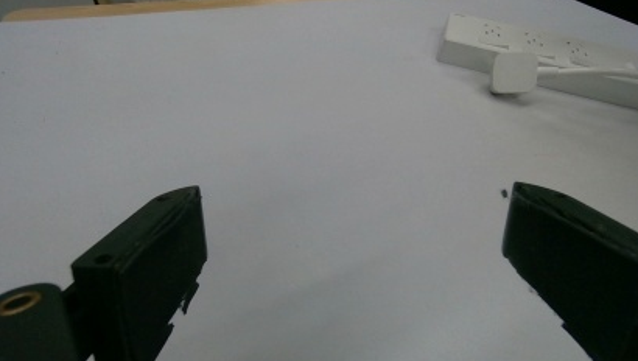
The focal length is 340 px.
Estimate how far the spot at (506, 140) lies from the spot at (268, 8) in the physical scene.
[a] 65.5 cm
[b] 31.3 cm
b
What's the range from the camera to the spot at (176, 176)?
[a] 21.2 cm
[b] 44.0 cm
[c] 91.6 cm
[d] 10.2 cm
a
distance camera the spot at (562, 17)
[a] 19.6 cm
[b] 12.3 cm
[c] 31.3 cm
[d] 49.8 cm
d
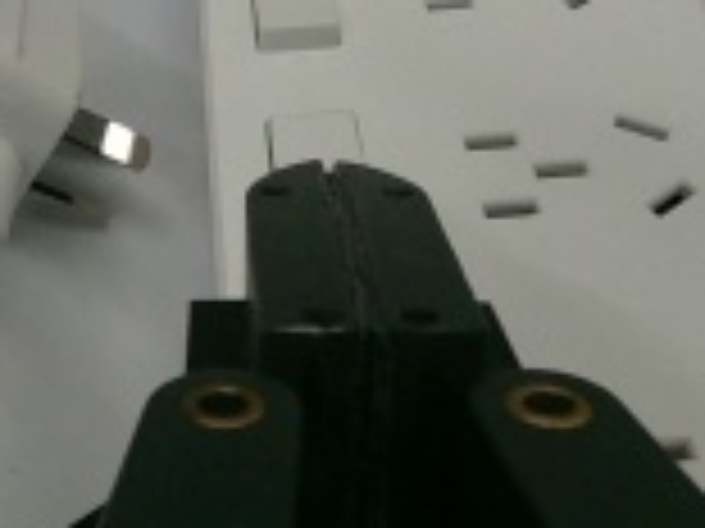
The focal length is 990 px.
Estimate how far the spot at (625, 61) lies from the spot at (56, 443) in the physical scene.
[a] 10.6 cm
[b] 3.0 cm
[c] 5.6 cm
a
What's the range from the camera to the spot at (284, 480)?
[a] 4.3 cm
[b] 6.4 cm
b
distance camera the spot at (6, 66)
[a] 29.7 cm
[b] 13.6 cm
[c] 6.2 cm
b
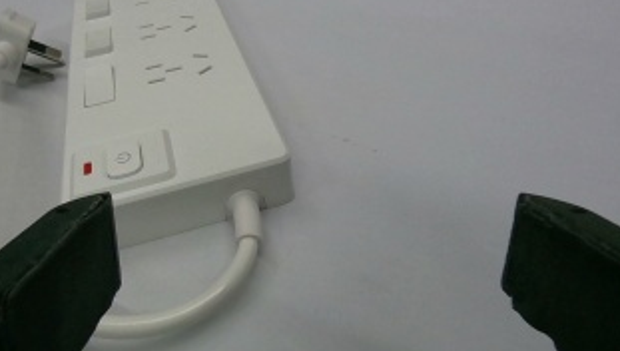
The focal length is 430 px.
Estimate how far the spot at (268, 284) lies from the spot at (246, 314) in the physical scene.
1.3 cm.
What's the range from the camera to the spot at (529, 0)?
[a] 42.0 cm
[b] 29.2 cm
b
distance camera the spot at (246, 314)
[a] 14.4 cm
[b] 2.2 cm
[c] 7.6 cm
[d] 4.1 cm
a
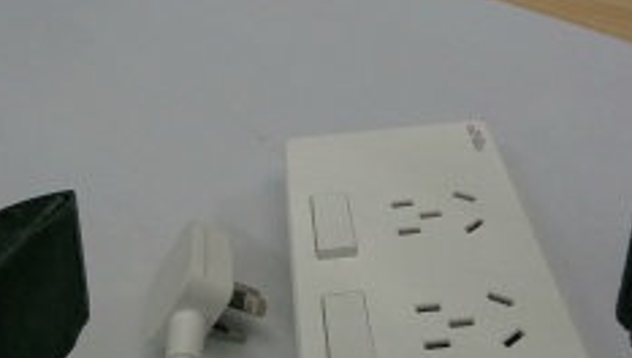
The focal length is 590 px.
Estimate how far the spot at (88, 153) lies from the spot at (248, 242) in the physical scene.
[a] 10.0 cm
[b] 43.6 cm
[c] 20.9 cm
a
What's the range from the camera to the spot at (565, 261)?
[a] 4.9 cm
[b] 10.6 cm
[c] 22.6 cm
c
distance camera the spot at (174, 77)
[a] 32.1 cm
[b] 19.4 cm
a
